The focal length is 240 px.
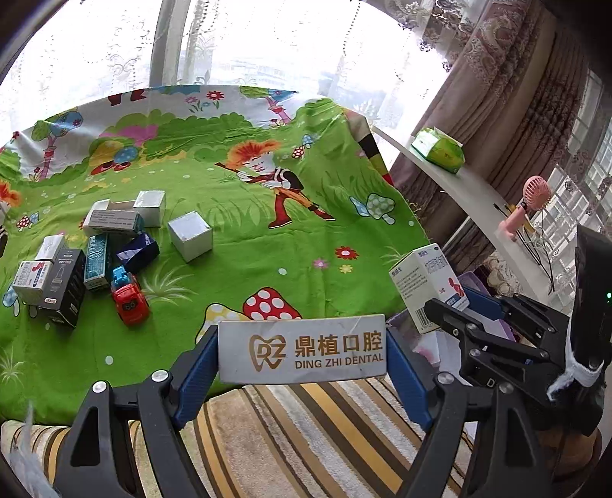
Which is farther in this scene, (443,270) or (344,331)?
(443,270)

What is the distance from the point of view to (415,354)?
8.3 cm

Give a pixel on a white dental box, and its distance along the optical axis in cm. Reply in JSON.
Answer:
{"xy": [301, 349], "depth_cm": 9.8}

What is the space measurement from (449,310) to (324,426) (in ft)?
0.40

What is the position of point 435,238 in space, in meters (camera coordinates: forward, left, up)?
(1.273, -0.821, 0.160)

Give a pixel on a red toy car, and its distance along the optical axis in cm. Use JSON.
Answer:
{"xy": [129, 299], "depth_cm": 17.9}

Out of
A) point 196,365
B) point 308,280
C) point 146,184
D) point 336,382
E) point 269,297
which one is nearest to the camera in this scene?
point 196,365

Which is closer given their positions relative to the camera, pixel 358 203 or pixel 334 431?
pixel 334 431

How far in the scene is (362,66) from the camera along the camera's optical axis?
1.759 feet

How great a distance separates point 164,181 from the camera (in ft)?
1.13

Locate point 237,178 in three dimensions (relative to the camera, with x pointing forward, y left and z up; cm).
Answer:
(39.5, 11.6, 15.5)

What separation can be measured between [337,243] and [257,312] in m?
0.17

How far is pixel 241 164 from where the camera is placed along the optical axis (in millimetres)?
430

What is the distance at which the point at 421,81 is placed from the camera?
1.956 feet

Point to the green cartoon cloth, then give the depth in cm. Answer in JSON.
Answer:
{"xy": [267, 245], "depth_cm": 30.9}

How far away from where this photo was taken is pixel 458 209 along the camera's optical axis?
1.09 meters

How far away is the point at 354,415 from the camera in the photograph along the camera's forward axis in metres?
0.13

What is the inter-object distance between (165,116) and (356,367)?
592 mm

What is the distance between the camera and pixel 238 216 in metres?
0.33

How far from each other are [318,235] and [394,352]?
272mm
